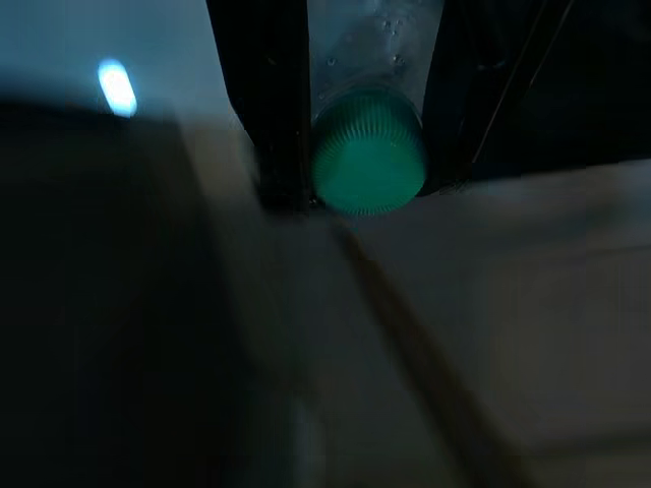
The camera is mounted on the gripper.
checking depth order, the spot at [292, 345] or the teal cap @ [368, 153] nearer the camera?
the teal cap @ [368, 153]
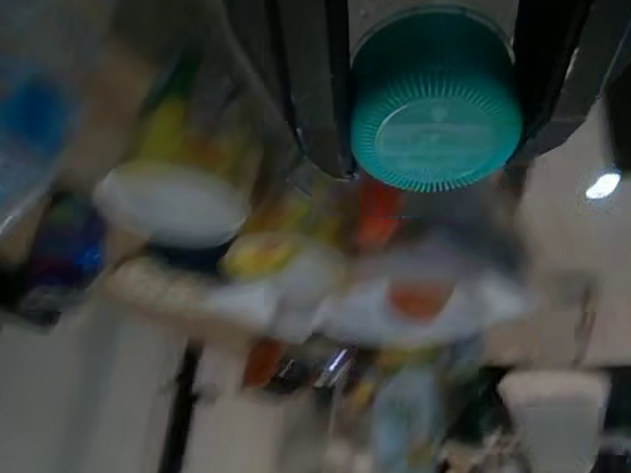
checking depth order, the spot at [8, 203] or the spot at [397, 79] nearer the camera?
the spot at [397, 79]
